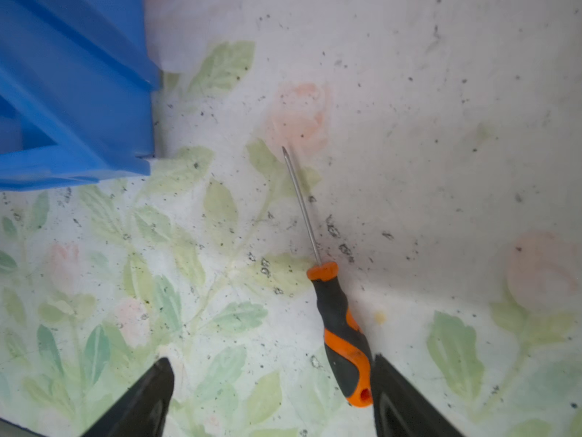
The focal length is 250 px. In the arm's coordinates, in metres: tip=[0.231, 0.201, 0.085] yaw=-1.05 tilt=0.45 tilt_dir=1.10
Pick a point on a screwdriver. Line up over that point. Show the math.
Screwdriver: pixel (347, 346)
Where the gripper would land: (296, 297)
Offset right in the image ≈ 0.032 m
Offset up in the image ≈ -0.016 m
Image right, in the arm's axes = (cos(yaw), sin(yaw)) = (cos(-1.05), sin(-1.05)) = (0.498, -0.867)
Image up, in the arm's axes = (-sin(yaw), cos(yaw)) = (0.867, 0.498)
Move = offset right · image right + offset up · image up = 0.032 · (0.498, -0.867) + (-0.016) · (0.867, 0.498) = (0.002, -0.036) m
New position = tip + move = (0.231, 0.201) + (0.002, -0.036) = (0.233, 0.165) m
Length of the move = √(0.002² + (-0.036)²) = 0.036 m
Lined up before moving (within 0.02 m)? 0.036 ≥ 0.02, so no
